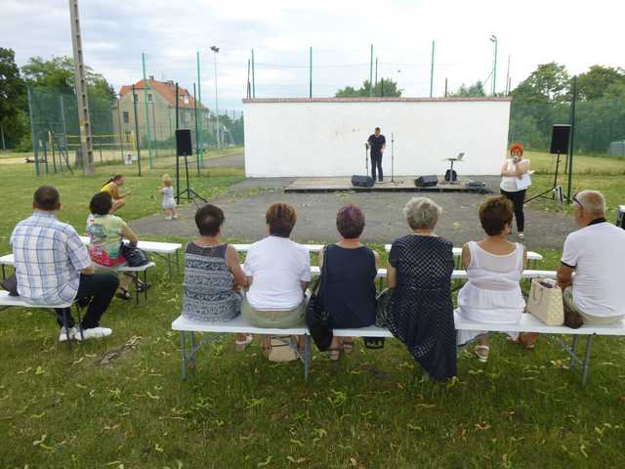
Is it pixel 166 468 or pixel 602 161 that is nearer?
pixel 166 468

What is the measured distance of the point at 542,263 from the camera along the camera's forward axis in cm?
609

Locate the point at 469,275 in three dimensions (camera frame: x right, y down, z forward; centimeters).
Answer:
(109, 28, 325)

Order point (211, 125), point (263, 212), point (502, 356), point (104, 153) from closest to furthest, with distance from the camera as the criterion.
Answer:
point (502, 356), point (263, 212), point (104, 153), point (211, 125)

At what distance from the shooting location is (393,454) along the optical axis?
2.58 metres

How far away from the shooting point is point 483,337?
3.62 meters

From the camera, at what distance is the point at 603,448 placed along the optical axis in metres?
2.60

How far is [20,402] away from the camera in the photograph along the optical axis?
10.1 feet

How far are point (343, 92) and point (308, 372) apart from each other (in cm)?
5831

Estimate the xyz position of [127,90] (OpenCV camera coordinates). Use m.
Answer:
(-23.02, -17.92, 58.31)

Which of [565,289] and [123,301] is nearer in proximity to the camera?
[565,289]

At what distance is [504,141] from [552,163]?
4.48 metres

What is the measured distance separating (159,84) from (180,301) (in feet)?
190

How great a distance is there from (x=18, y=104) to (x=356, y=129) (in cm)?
4864

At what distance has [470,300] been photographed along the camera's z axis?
130 inches

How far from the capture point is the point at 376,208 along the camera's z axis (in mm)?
10906

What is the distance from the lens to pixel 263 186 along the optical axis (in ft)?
51.0

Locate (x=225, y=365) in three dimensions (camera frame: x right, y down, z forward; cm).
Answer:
(-66, 100, 356)

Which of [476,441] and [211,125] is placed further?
[211,125]

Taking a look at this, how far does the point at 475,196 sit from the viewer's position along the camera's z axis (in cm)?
1286

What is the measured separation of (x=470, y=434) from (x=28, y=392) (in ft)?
9.48

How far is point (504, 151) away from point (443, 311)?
1709 cm

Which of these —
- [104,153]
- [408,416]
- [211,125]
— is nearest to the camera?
[408,416]
